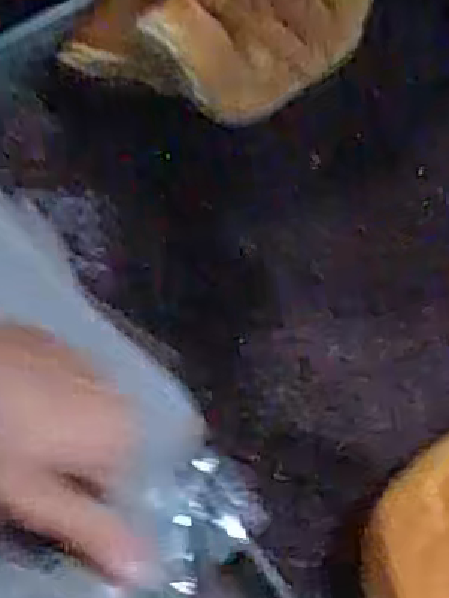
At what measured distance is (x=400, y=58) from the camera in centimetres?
64.4

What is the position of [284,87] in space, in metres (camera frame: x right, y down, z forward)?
(0.035, -0.123, 0.558)

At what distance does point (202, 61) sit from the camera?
54.2 cm

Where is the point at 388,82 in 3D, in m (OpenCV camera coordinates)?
(0.113, -0.147, 0.653)

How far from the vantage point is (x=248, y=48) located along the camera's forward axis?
533 millimetres

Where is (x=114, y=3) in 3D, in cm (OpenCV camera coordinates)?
(-6.4, -16.8, 55.2)

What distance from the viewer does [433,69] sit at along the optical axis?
640mm

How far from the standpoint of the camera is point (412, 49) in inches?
25.25

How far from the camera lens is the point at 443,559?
0.424 m

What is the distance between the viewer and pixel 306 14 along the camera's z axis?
524mm

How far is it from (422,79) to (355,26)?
0.120m

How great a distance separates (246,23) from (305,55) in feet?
0.134

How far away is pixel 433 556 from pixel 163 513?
0.132 m

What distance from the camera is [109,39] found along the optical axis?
0.566m

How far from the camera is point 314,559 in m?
0.471
